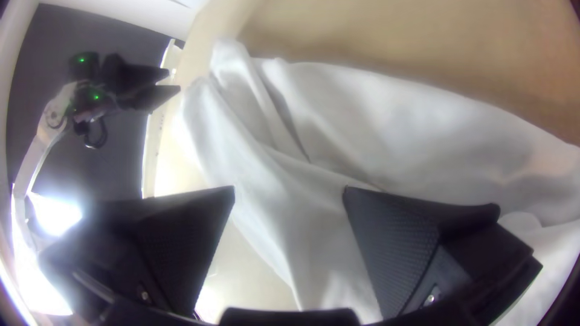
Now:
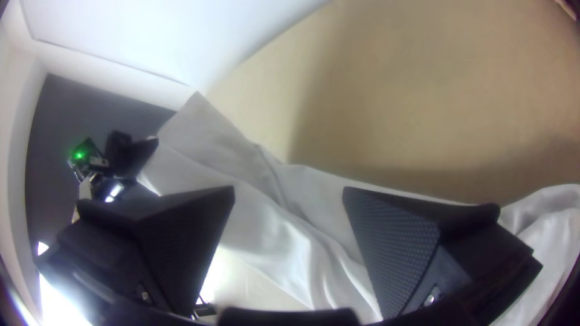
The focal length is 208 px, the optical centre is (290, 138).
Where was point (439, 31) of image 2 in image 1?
out of view
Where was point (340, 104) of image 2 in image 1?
out of view
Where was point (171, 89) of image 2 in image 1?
[166, 9]
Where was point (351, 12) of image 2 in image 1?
out of view
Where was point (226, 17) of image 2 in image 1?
out of view
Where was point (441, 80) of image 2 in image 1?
out of view
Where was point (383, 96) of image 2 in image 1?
out of view
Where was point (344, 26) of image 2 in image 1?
out of view
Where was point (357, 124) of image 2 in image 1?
[418, 12]
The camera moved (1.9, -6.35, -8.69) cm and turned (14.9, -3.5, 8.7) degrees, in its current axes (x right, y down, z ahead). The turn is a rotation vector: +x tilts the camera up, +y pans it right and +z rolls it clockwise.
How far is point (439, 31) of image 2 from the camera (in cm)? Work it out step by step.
Match in image 1: out of view, so can't triangulate
Depth by eye ≈ 15.7 cm
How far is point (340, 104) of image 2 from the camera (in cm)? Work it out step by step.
Match in image 1: out of view, so can't triangulate
Depth by eye ≈ 24.4 cm
